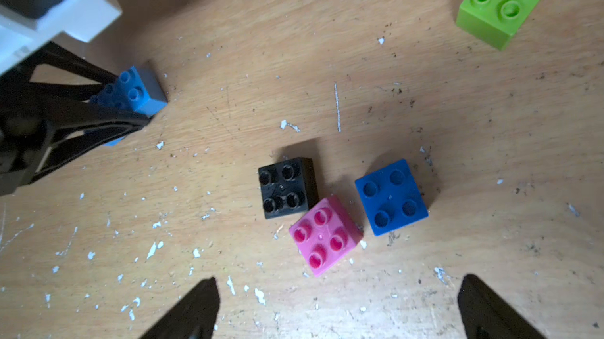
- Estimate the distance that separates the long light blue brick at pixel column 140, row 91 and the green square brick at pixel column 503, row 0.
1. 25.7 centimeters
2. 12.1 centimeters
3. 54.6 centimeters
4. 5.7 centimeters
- 1
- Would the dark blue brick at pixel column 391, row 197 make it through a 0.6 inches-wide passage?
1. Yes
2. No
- 2
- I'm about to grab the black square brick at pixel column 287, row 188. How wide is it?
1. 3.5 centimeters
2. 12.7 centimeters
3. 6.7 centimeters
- 1
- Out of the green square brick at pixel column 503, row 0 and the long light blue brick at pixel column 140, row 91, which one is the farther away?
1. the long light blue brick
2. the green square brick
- 1
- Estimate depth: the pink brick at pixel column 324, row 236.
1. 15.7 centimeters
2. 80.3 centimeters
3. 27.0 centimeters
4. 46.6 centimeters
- 1
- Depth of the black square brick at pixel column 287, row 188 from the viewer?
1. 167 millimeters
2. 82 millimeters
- 1
